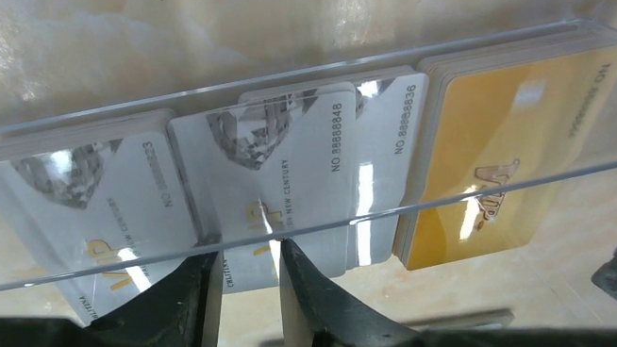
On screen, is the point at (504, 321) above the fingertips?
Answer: No.
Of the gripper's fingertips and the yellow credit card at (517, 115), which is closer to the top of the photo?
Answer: The yellow credit card at (517, 115).
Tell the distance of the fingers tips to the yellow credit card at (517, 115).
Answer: 9.6cm.
